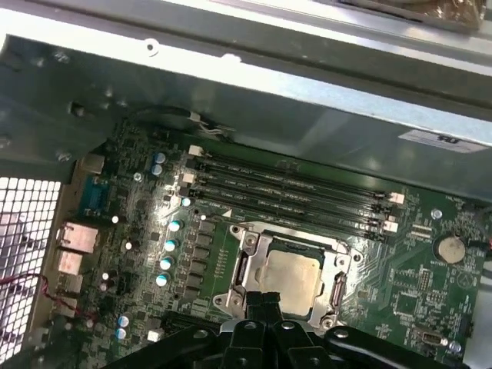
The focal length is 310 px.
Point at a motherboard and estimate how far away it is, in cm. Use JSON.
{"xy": [419, 288], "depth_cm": 22.9}
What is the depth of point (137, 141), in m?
0.23
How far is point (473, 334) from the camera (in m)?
0.24
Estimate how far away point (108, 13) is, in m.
0.08
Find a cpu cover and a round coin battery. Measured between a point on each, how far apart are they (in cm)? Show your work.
Cpu cover: at (265, 244), depth ~ 22.3 cm
Round coin battery: at (447, 247), depth ~ 22.4 cm
Difference in the image plane ~ 13.5 cm
Depth difference = 22.4 - 22.3 = 0.1 cm
Total distance = sqrt(difference in the image plane**2 + depth difference**2) = sqrt(13.5**2 + 0.1**2) = 13.5 cm
